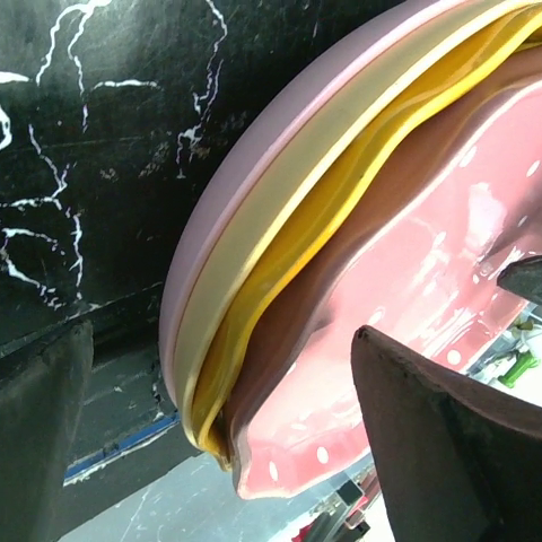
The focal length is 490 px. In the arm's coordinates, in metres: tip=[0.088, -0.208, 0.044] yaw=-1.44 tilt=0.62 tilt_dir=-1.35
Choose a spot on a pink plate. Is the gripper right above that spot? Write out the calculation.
Pink plate: at (494, 186)
Where the gripper would land: (163, 269)
Gap right in the picture: about 0.106 m
Gap up in the picture: about 0.019 m
Picture right, in the arm's axes = (cos(yaw), sin(yaw)) = (cos(-1.44), sin(-1.44)) = (0.130, -0.991)
Picture up, in the arm's axes = (-sin(yaw), cos(yaw)) = (0.991, 0.130)
Move = gap right * picture right + gap up * picture up = 0.106 * (0.130, -0.991) + 0.019 * (0.991, 0.130) = (0.033, -0.103) m
Target = tip + move = (0.088, -0.208) + (0.033, -0.103) = (0.121, -0.311) m
Length of the move = sqrt(0.033^2 + (-0.103)^2) = 0.108 m
Lined up (within 0.02 m)? 0.108 >= 0.02, so no
